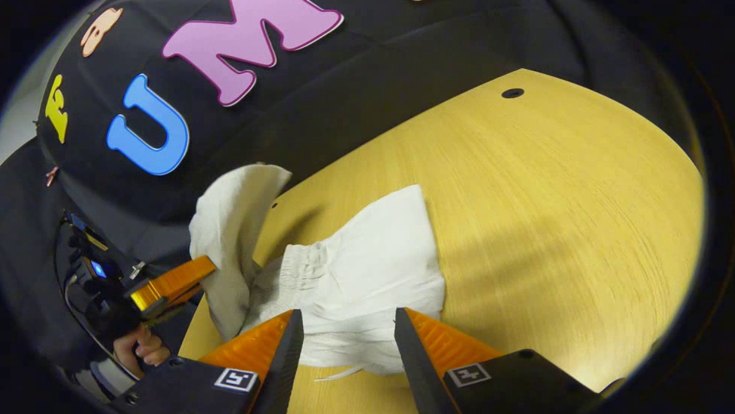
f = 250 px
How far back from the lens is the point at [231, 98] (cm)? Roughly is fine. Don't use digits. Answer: Fifty centimetres.
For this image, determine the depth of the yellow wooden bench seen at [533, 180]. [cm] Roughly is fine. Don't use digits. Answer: Twenty-five centimetres.
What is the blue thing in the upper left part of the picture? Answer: It is a blue letter that looks like a U, set against the black backdrop.
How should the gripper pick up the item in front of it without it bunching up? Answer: Pinch it gently near an edge or corner, then lift slowly while keeping the fabric spread out.
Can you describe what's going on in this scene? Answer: A white, garment-like piece of fabric lies on a light wooden surface, with the two orange and black jaws of a gripper in front of it. At the left, a hand is near another orange and black device by a raised part of the fabric. Behind it all is a black backdrop decorated with colorful letters.
